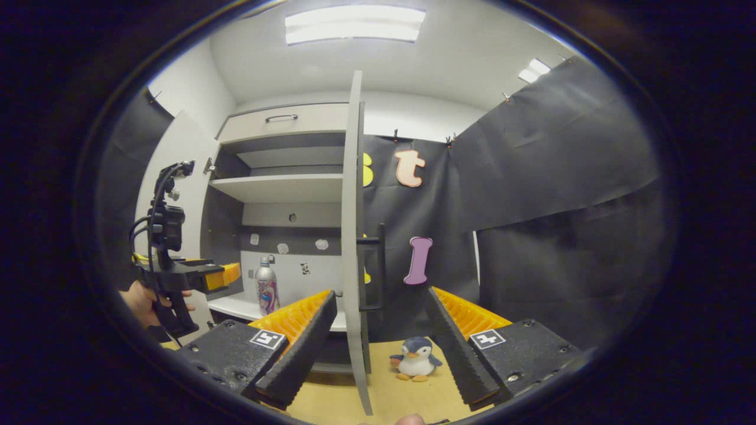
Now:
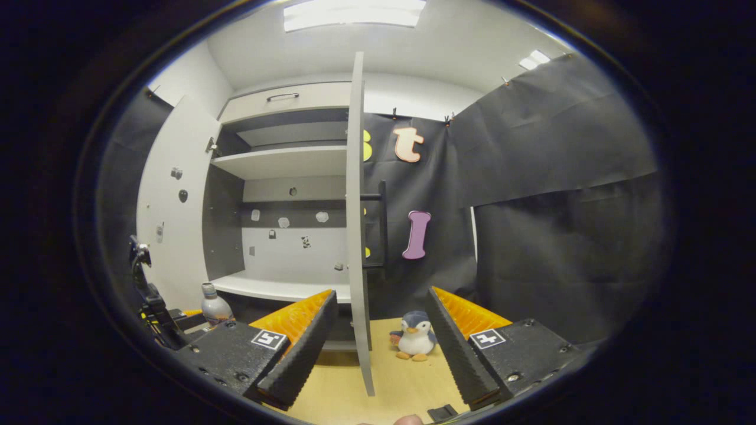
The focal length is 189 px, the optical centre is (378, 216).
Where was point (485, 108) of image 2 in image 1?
[487, 127]
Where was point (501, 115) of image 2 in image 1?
[503, 134]
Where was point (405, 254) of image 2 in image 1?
[406, 279]
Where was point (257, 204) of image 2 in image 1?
[256, 228]
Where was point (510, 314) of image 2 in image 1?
hidden
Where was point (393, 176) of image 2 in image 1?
[394, 202]
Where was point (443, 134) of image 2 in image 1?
[444, 156]
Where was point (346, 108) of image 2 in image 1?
[344, 130]
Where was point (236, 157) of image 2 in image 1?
[234, 180]
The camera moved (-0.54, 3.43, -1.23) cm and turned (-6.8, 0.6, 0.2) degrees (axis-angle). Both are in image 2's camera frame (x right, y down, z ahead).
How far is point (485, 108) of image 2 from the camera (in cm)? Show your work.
In image 1: (487, 127)
Lens distortion: too large to triangulate
Estimated depth: about 81.4 cm
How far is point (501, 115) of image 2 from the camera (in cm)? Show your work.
In image 1: (503, 134)
Lens distortion: too large to triangulate
Estimated depth: about 71.6 cm
